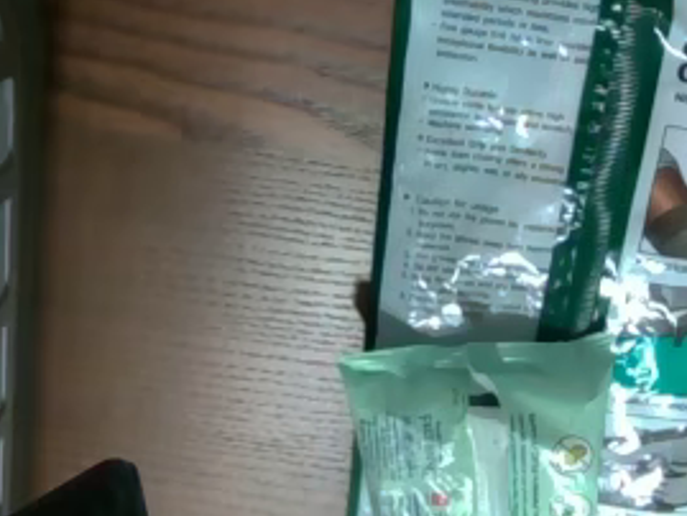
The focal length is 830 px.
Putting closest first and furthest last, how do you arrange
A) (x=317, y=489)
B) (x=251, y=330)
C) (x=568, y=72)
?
(x=568, y=72) → (x=251, y=330) → (x=317, y=489)

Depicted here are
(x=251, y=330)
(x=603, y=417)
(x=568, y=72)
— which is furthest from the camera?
(x=251, y=330)

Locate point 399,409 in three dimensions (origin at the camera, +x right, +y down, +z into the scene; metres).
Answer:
(0.018, 0.046, 0.253)

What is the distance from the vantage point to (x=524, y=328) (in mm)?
256

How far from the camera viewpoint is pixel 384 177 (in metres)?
0.248

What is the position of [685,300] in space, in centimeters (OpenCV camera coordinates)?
(10.4, 1.3, 24.1)

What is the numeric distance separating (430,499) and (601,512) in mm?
64

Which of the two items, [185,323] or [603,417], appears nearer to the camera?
[603,417]

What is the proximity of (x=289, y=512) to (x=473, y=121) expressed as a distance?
162mm

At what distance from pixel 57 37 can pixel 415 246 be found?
0.120m

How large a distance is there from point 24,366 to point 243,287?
0.070m

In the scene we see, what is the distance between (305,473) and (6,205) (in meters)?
0.141

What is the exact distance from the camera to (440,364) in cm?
25.3

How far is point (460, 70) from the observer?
229 mm

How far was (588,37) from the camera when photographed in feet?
0.718

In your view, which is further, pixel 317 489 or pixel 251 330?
pixel 317 489

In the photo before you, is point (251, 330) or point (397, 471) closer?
point (397, 471)

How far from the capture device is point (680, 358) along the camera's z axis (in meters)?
0.249

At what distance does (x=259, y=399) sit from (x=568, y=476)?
0.354 feet

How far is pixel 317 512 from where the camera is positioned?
0.311 m

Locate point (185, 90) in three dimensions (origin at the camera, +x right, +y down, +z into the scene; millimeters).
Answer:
(-46, -50, 253)

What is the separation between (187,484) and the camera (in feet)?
1.025

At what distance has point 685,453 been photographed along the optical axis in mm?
264
